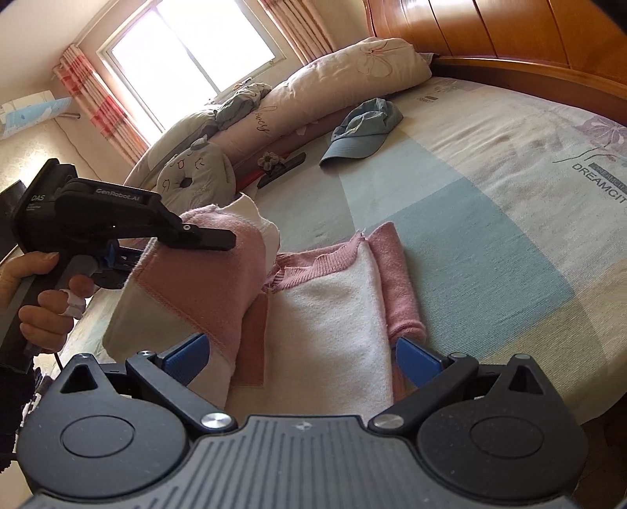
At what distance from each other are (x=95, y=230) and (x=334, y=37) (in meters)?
2.609

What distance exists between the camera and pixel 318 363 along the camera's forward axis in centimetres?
25.8

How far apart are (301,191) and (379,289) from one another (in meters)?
0.404

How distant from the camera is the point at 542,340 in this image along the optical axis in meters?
0.160

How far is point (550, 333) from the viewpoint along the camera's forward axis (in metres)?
0.158

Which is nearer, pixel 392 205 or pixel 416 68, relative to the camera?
pixel 392 205

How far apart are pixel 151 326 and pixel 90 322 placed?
112.8cm

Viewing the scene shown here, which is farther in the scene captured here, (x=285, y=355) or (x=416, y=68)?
(x=416, y=68)

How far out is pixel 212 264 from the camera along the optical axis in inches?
8.82

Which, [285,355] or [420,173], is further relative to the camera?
[420,173]

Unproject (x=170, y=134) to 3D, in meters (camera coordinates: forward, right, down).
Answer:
(0.980, -0.522, -0.529)

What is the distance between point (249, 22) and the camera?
1868mm

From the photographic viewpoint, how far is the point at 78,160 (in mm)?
2107

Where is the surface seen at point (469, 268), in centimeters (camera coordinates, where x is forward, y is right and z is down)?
(24.7, 15.8, 0.0)

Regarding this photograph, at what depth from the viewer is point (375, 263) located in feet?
0.964

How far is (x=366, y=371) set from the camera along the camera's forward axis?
216 millimetres

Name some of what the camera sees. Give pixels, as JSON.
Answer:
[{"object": "bright window", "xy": [189, 50]}]

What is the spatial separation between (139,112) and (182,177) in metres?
2.268
